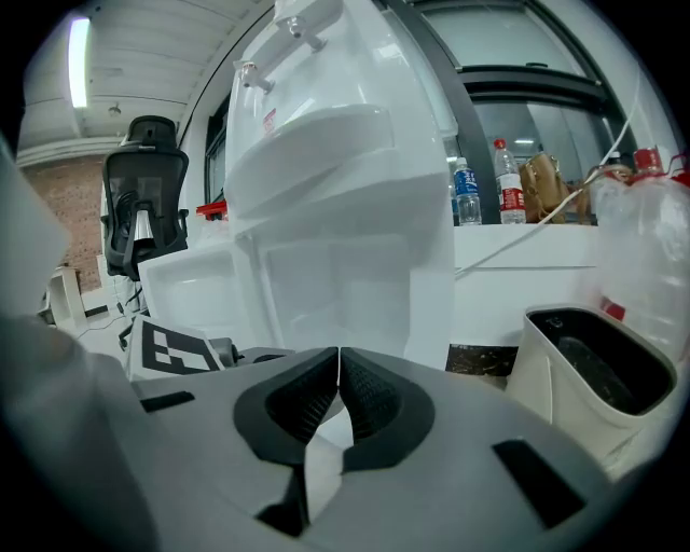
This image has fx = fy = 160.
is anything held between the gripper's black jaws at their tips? No, the tips are closed together with nothing between them.
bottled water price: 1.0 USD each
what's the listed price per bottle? 1.0 USD
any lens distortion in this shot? Yes, strong fisheye with dark corners.
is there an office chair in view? Yes, there's a black office chair on the left.
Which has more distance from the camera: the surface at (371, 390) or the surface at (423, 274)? The surface at (423, 274)
